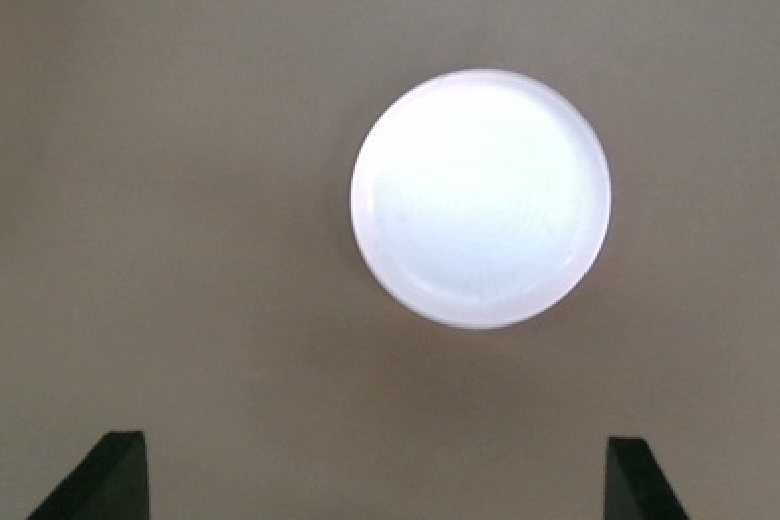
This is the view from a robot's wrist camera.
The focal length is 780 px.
Q: If I'm looking through this camera, how far away is the round pale plate located at <482, 200>?
A: 0.575 m
Q: My fingers vs the round pale plate located at <482, 200>: how far apart, left to right?
A: right by 0.049 m
